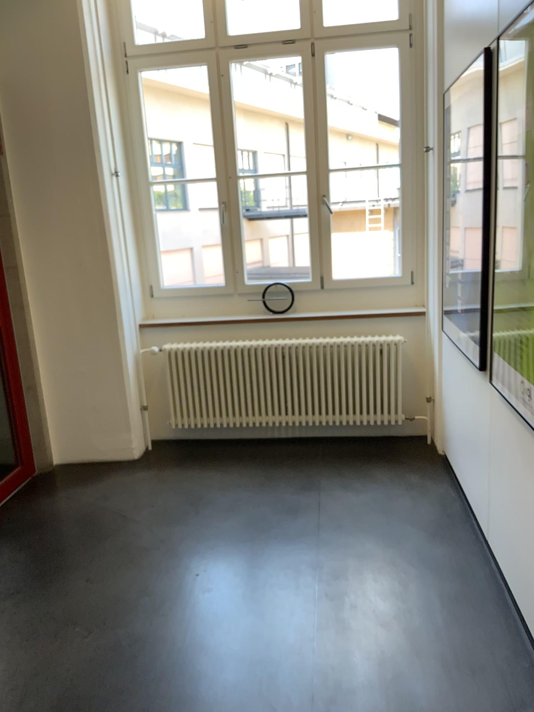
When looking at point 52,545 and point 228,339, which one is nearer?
point 52,545

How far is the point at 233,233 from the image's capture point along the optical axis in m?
4.14

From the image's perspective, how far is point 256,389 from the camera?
13.3ft

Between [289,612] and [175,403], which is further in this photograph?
[175,403]

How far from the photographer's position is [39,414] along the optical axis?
3871mm

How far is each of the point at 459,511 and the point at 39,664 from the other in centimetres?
207

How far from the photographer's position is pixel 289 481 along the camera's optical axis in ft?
11.7

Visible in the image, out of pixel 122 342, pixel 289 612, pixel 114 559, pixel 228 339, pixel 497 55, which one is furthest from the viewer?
pixel 228 339

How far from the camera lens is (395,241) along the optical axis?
13.4 ft

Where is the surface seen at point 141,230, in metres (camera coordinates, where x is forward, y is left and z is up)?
(4.16, 0.87, 0.82)

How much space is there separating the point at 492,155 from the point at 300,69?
7.04ft

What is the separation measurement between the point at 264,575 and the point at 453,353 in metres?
1.52

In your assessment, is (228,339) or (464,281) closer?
(464,281)

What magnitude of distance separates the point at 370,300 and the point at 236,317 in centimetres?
93

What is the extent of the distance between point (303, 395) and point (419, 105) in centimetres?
200

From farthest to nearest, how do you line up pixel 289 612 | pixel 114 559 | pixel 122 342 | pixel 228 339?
1. pixel 228 339
2. pixel 122 342
3. pixel 114 559
4. pixel 289 612

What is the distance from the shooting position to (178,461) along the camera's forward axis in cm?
397

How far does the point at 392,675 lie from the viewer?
6.67ft

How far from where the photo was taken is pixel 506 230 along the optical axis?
2195 mm

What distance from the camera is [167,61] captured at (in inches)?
154

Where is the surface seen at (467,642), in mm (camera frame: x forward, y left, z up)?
(2162, -732, -1070)

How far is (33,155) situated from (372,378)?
2.57 metres

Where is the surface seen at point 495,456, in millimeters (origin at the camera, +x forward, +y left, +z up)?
(2451, -945, -445)
